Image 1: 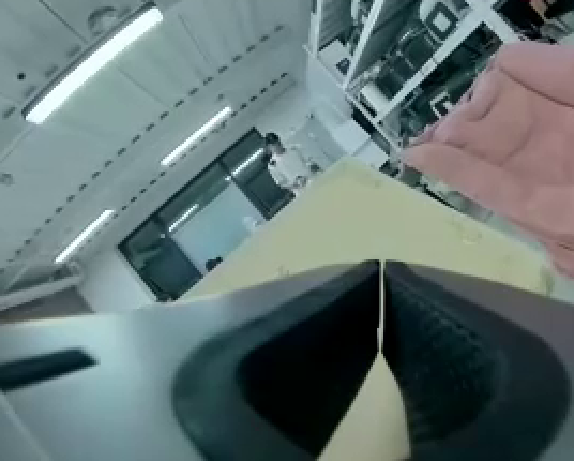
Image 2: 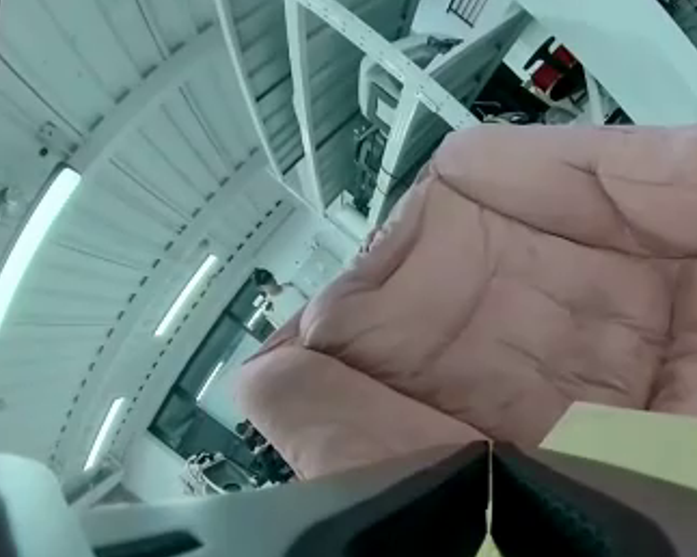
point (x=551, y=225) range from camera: 0.5 m
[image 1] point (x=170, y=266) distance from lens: 5.6 m
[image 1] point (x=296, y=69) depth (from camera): 4.9 m
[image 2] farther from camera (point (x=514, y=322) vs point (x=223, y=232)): point (x=223, y=232)
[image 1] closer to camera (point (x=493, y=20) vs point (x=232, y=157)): point (x=493, y=20)
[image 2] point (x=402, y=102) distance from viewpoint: 0.8 m
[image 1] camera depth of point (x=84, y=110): 3.0 m
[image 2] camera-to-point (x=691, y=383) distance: 0.2 m
